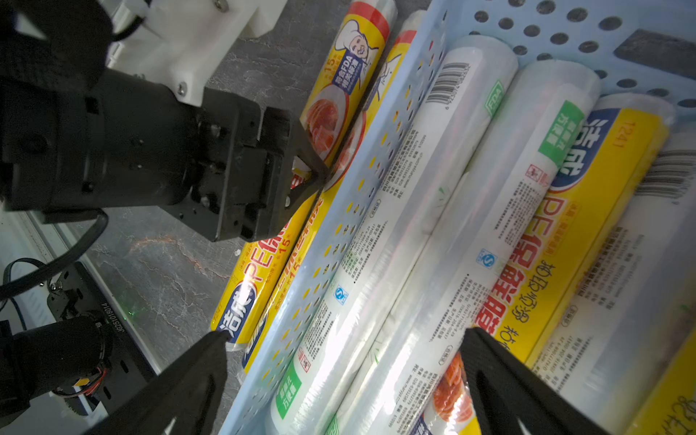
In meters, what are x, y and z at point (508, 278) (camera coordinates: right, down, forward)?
(0.107, 0.041, 0.157)

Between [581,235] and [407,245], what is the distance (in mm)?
99

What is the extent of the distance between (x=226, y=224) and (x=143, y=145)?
0.04 meters

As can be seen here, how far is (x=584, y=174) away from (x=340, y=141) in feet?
0.52

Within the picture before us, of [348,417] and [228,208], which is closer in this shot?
[228,208]

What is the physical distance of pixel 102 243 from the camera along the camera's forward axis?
310 mm

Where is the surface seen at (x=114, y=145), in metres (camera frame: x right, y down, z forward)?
(-0.088, -0.024, 0.094)

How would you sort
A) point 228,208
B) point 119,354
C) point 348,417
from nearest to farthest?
point 228,208 → point 348,417 → point 119,354

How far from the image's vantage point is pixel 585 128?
152mm

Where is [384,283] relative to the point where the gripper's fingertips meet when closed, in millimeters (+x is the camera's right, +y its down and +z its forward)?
(29, -3, 76)

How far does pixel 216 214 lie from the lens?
0.389 ft

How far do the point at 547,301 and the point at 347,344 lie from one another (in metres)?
0.13

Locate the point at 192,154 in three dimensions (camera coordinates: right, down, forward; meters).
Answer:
(-0.074, -0.026, 0.121)

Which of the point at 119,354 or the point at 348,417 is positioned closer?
the point at 348,417

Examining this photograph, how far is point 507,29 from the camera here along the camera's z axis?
152 millimetres

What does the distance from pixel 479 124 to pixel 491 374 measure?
141 mm

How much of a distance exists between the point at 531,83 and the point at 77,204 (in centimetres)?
23.8

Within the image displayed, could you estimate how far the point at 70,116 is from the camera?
0.273 feet

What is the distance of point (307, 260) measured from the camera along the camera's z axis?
143mm

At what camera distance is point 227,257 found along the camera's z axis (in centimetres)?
25.7

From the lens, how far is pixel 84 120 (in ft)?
0.28

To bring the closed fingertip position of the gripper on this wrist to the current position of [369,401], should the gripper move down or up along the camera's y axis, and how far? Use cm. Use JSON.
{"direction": "down", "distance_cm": 6.8}

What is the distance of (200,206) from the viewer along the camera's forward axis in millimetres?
123

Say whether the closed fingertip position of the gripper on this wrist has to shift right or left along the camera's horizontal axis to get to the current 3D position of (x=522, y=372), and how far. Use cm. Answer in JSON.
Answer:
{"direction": "right", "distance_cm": 4.9}

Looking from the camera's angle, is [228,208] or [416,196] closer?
[228,208]

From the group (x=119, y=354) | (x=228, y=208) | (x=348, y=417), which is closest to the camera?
(x=228, y=208)

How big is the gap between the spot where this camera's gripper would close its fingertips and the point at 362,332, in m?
0.08
